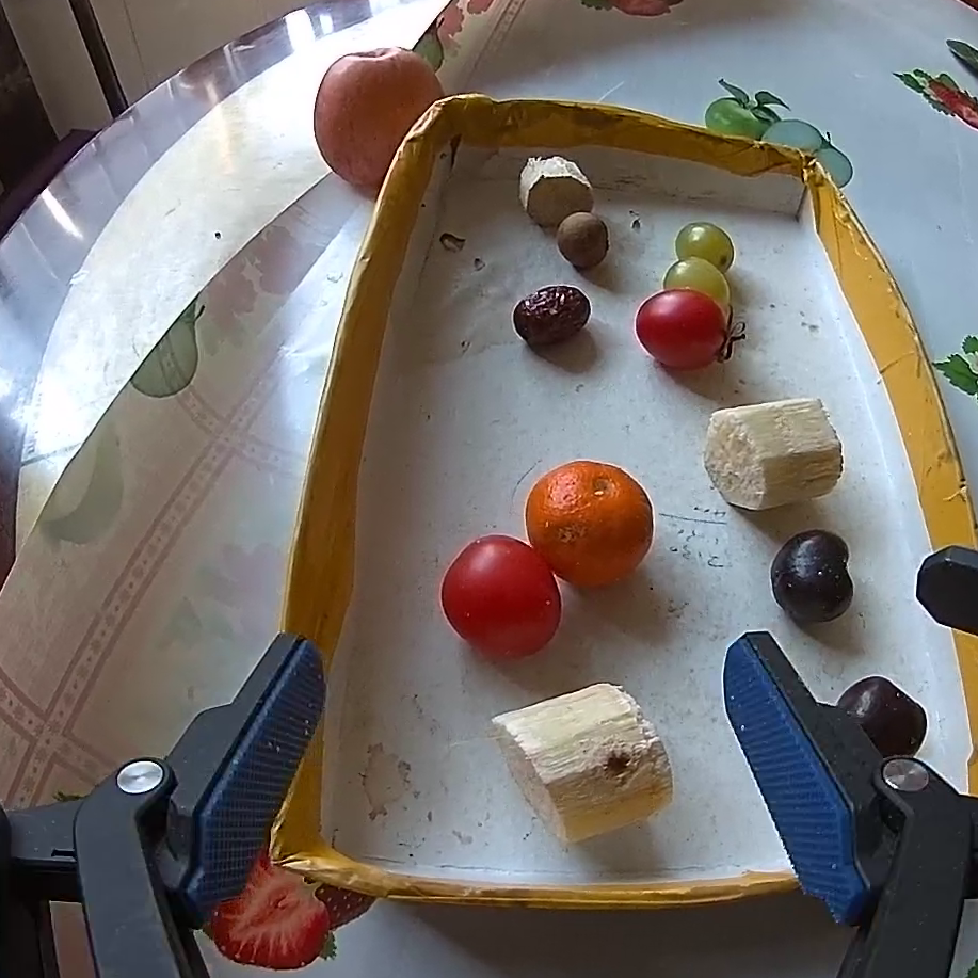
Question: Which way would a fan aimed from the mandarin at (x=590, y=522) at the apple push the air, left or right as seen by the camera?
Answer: left

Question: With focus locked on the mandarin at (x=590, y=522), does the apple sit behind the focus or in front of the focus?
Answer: behind the focus

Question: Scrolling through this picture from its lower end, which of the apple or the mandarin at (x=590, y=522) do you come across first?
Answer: the mandarin

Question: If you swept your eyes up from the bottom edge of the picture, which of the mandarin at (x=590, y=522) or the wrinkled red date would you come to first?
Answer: the mandarin

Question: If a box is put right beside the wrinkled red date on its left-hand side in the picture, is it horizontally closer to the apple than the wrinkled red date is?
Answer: yes

